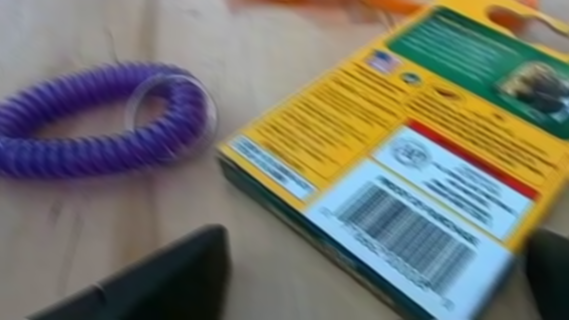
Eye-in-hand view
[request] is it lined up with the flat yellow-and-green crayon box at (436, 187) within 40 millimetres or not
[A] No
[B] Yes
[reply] [B] Yes
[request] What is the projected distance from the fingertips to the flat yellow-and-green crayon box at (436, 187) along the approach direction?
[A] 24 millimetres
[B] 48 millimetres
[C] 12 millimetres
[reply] [C] 12 millimetres
